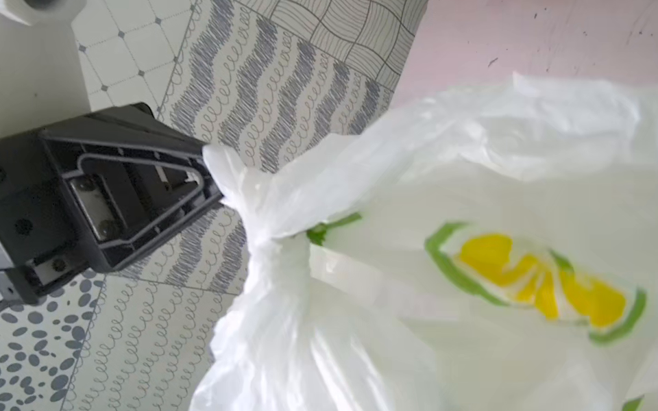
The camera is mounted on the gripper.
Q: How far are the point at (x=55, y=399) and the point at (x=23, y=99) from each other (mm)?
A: approximately 559mm
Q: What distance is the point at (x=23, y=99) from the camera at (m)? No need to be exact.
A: approximately 0.24m
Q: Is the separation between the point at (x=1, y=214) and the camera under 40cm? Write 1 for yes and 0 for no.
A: 1
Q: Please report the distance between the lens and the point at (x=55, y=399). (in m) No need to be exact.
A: approximately 0.68m
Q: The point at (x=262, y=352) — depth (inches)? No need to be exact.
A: approximately 4in
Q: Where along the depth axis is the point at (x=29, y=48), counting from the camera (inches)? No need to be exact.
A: approximately 9in
